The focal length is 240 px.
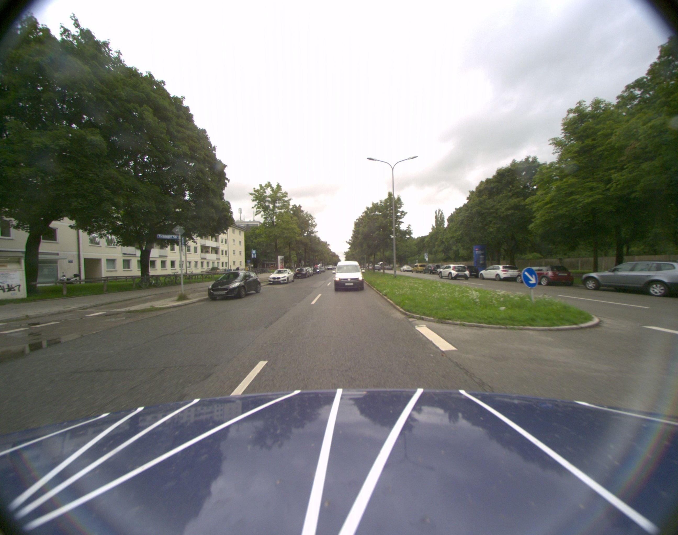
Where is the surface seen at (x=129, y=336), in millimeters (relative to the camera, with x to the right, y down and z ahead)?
(-5630, 1770, 6351)

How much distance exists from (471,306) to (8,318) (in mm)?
15601

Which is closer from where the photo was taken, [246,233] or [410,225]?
[410,225]

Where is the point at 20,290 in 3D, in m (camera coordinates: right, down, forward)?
(-14.52, 0.91, 10.81)

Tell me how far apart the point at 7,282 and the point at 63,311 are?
4111mm

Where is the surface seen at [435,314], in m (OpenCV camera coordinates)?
(2.61, 1.21, 6.52)

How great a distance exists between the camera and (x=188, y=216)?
1633cm

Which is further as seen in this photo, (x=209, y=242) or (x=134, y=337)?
(x=209, y=242)

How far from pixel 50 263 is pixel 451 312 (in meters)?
35.5

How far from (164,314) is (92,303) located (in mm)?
5017

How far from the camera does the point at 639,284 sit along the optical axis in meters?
11.3

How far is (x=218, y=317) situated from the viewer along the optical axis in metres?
8.28

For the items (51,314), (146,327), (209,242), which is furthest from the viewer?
(209,242)

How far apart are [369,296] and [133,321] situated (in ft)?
31.0

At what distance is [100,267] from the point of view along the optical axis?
28406 millimetres

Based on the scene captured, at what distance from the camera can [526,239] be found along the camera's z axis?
34600 mm

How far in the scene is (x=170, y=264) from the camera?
39822 mm

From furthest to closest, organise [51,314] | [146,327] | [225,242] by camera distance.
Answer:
[225,242]
[51,314]
[146,327]

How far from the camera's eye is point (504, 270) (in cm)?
2099

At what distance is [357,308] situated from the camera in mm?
8881

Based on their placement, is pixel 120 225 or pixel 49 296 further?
pixel 120 225

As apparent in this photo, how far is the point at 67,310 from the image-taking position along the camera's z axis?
32.2ft

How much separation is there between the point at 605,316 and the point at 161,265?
1868 inches
